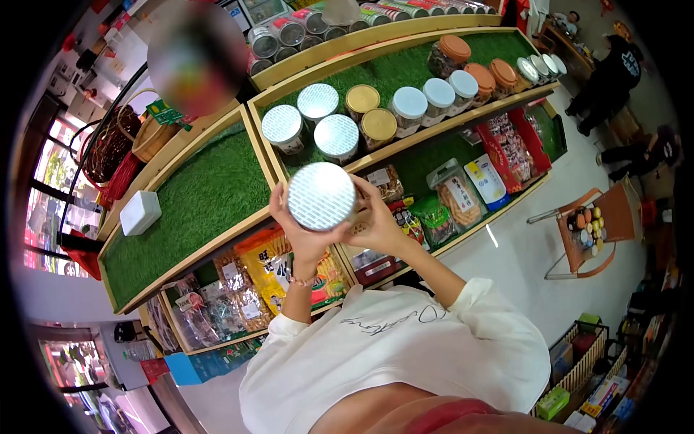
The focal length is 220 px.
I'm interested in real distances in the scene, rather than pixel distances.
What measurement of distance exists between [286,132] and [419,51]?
0.51 m

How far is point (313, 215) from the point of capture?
30.5 cm

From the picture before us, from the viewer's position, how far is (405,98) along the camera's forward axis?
0.39m

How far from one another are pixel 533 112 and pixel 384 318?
1468mm

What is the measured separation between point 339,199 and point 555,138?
1.60 m

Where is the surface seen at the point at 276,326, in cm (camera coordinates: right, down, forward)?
(-15.2, 21.8, 38.9)

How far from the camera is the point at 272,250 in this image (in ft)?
2.65

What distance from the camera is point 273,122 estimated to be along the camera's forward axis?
17.83 inches

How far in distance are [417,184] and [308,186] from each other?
0.71 m

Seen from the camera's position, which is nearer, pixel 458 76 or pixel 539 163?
pixel 458 76

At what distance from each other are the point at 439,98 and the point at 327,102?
249 millimetres

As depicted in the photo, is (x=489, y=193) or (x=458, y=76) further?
(x=489, y=193)

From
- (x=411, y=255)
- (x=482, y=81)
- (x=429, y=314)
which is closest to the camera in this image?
(x=429, y=314)

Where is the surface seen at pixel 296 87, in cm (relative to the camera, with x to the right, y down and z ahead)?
(-16.0, -37.7, 54.7)

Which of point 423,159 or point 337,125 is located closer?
point 337,125

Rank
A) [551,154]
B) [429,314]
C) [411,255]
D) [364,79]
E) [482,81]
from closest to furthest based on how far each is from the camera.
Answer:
1. [429,314]
2. [411,255]
3. [482,81]
4. [364,79]
5. [551,154]

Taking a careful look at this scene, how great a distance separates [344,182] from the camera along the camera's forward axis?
12.08 inches

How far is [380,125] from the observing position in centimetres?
42.7

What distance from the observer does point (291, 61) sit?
54.5 cm

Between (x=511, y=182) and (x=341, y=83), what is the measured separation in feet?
2.73

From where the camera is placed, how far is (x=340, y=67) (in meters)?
0.55

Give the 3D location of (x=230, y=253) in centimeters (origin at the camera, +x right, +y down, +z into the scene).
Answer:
(-54.5, 16.0, 87.7)

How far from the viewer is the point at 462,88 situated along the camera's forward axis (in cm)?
38.9
